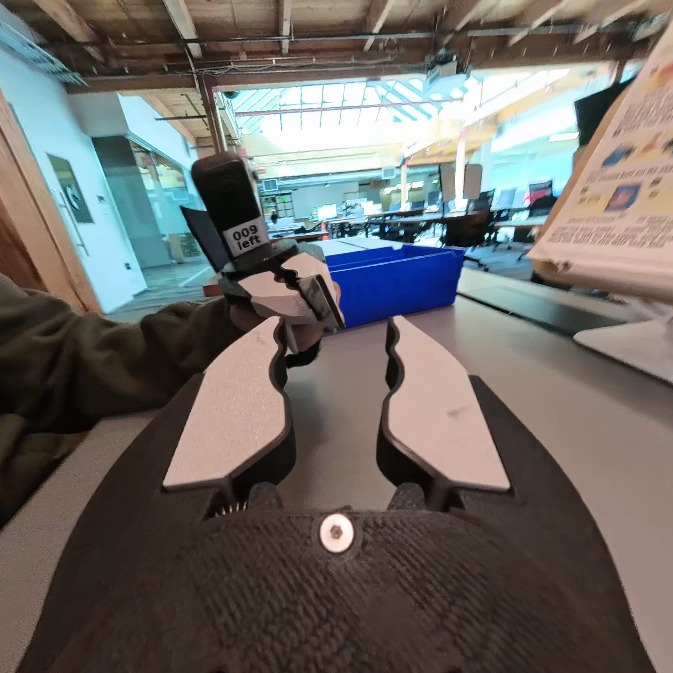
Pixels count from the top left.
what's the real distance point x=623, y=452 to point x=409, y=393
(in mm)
Best guess: 237 mm.

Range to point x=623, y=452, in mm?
About 208 mm from the camera.

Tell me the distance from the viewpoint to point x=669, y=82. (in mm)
The depth is 276 mm.

